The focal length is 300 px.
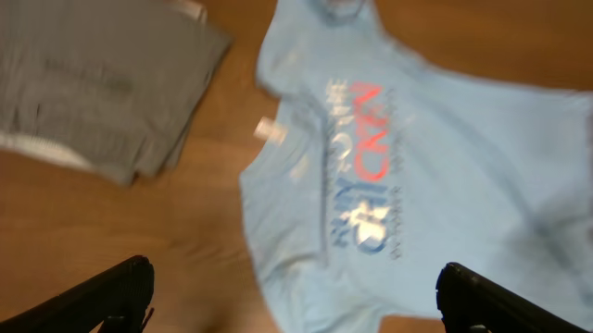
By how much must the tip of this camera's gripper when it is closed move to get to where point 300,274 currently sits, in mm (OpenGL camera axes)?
(5, -133, -373)

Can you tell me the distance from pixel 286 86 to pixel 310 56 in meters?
0.075

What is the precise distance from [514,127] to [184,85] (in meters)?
0.602

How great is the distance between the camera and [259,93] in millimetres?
514

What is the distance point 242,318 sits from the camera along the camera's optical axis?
453 mm

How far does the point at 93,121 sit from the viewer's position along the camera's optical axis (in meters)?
0.408

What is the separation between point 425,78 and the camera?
22.29 inches

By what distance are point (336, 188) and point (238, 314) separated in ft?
0.819

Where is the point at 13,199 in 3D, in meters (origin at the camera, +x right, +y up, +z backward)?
(-0.415, -0.047, -0.434)

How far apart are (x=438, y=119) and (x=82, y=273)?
2.084ft

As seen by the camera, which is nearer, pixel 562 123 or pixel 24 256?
pixel 24 256

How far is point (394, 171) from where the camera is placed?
0.526 meters

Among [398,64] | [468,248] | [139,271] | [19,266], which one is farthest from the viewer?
[398,64]

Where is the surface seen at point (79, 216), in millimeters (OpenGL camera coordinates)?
(-325, -74, -443)

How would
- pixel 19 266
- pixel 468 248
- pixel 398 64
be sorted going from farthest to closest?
pixel 398 64 > pixel 468 248 > pixel 19 266

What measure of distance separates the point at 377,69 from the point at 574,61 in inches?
17.32

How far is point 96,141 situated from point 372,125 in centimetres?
42.8

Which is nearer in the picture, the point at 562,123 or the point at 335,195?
the point at 335,195

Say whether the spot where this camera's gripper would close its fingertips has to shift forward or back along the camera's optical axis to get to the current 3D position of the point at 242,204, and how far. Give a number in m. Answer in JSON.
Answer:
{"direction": "forward", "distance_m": 0.384}

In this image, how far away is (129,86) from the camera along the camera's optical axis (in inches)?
16.51

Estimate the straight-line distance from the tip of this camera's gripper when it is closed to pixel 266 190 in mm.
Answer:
396

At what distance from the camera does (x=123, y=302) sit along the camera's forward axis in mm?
80

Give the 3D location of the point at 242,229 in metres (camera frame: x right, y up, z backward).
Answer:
(-0.088, -0.099, -0.474)

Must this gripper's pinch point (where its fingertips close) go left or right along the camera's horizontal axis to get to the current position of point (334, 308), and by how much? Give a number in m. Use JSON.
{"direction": "right", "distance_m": 0.059}

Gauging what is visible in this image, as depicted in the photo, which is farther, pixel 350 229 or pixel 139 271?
pixel 350 229

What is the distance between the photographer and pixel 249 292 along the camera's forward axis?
1.511ft

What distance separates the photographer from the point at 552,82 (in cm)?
60.8
